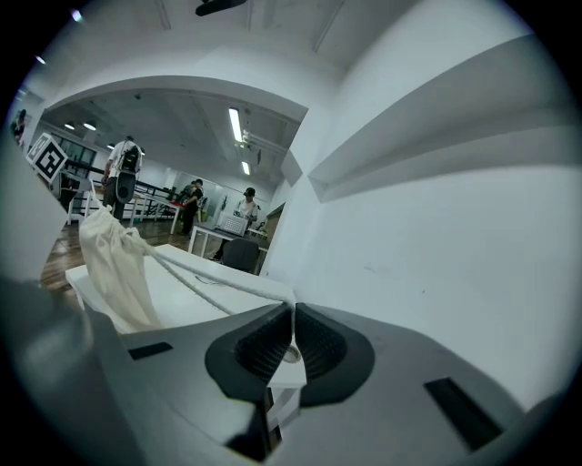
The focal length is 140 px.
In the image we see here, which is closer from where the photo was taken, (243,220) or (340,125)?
(340,125)

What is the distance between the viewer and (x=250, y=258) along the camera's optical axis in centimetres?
176.2

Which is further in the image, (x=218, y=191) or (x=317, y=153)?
(x=218, y=191)

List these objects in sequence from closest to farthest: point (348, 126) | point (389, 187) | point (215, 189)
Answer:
1. point (389, 187)
2. point (348, 126)
3. point (215, 189)

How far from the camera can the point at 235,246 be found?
1613 millimetres

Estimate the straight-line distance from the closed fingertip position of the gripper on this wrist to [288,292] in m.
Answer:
0.693

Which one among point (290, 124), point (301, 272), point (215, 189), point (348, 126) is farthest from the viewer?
point (215, 189)

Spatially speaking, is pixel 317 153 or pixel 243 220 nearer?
pixel 317 153

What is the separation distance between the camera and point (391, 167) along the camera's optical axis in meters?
0.420

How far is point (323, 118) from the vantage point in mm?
930

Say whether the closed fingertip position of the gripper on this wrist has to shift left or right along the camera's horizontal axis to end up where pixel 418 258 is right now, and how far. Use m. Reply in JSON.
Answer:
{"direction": "right", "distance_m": 0.310}

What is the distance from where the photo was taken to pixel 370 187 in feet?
1.689

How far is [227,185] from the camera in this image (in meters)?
5.565

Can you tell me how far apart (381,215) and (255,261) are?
167.7 cm

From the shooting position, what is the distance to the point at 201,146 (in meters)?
5.017

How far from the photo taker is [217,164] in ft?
17.550

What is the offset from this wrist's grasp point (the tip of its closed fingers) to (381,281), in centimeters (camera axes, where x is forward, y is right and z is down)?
(23.3, 25.8, 8.0)

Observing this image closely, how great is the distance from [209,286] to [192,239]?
170.6 cm

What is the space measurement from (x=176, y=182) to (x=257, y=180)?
3913mm

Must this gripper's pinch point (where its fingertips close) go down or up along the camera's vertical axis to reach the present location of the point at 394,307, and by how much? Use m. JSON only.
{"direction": "down", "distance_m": 0.128}

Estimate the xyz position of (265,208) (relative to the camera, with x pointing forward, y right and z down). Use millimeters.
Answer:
(6022, -1220, -1171)

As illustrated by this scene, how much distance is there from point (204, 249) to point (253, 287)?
2.497 m

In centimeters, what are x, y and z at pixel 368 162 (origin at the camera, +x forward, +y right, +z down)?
(55.2, 35.6, -34.1)

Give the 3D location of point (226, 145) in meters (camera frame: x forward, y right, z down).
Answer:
(4.716, -2.723, -3.693)

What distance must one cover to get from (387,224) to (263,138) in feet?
11.434

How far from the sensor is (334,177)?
0.831m

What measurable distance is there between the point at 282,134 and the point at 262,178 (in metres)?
3.078
